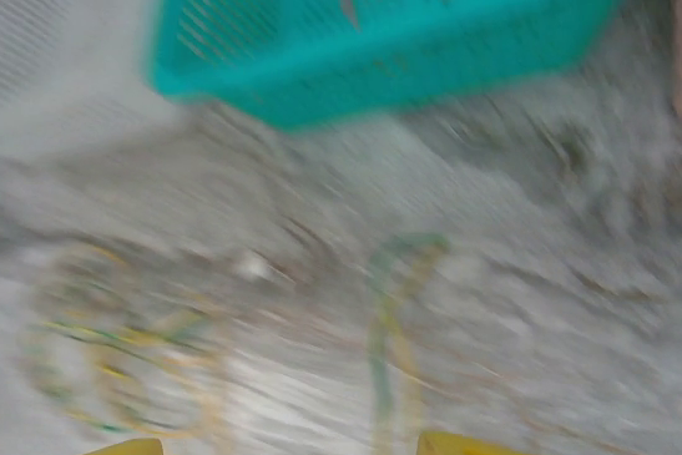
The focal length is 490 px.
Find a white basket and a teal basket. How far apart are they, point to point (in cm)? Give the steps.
White basket: pixel (29, 59), depth ≈ 49.1 cm
Teal basket: pixel (539, 25), depth ≈ 22.3 cm
Gap in the image plane ≈ 39.2 cm
Depth gap = 49.1 - 22.3 = 26.8 cm
Total distance = sqrt(gap in the image plane^2 + depth gap^2) = sqrt(39.2^2 + 26.8^2) = 47.5 cm
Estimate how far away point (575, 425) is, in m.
0.22
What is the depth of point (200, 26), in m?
0.30
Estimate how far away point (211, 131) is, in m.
0.39
